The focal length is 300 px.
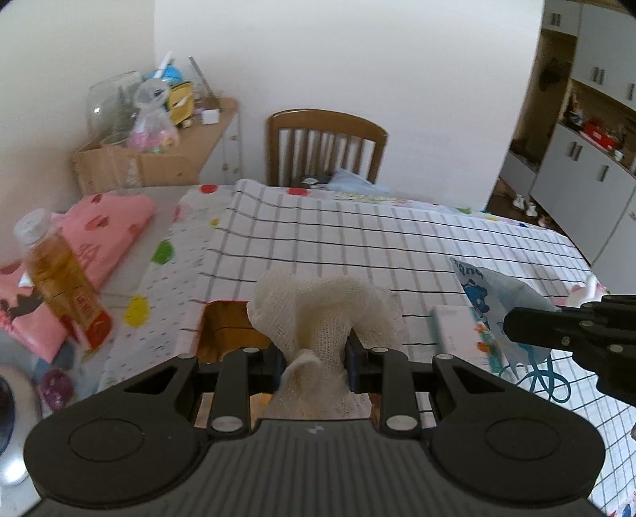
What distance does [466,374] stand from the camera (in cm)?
8.0

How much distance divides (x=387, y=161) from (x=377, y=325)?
1.25 m

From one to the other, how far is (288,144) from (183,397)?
118.7 centimetres

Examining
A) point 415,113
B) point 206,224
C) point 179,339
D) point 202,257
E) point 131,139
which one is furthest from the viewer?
point 415,113

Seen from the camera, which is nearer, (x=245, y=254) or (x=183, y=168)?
(x=245, y=254)

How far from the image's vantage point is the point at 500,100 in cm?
101.9

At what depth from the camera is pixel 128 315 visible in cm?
34.3

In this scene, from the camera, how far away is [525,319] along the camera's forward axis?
0.410 feet

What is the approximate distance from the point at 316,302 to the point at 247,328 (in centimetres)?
23.3

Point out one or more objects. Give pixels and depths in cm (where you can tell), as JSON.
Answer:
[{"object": "bunched cream gauze cloth", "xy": [325, 306], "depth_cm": 13.0}, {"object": "blue cord", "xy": [549, 374]}, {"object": "checked tablecloth", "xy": [358, 239], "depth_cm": 51.3}, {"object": "wooden chair", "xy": [325, 147], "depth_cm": 114.0}, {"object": "cluttered wooden cabinet", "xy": [206, 131], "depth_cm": 79.4}]

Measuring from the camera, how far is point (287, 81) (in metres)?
0.99

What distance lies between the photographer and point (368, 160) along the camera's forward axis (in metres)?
1.13

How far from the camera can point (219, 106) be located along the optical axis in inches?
37.52

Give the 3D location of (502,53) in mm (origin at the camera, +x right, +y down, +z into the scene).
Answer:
(821, -925, 858)

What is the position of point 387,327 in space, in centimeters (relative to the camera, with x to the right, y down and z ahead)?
(3.6, 3.1, 14.2)

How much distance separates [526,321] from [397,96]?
1189 mm

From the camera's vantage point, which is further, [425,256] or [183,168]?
[183,168]

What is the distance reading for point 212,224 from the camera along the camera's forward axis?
1.641 ft
